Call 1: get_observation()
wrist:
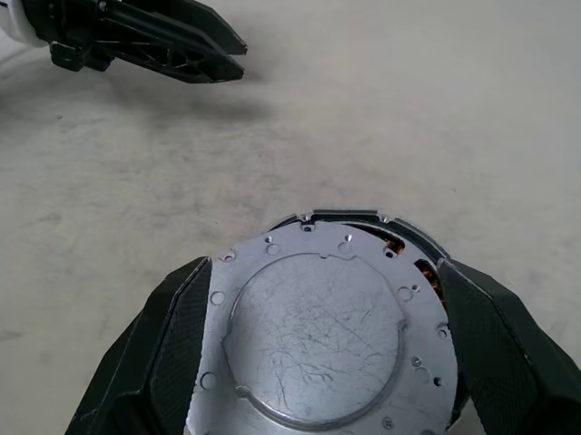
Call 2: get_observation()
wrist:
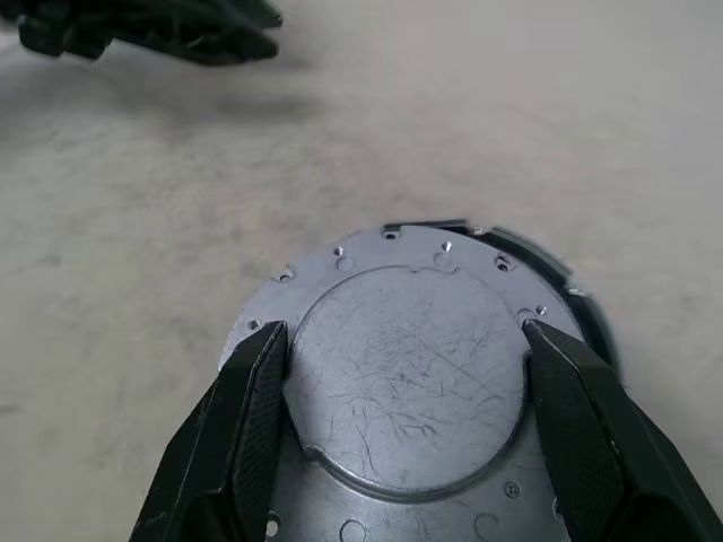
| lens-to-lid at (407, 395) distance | 9 cm |
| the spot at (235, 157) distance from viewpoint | 21 cm |
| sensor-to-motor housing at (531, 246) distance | 13 cm |
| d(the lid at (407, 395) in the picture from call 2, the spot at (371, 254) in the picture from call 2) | 4 cm |
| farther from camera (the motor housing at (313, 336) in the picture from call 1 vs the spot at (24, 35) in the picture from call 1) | The spot at (24, 35) in the picture from call 1 |
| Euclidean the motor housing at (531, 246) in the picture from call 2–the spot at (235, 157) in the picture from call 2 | 14 cm |
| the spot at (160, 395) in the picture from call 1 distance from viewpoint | 6 cm |
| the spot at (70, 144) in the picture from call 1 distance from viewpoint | 22 cm |
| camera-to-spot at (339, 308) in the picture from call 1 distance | 11 cm |
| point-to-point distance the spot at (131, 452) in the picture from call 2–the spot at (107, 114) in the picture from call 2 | 19 cm |
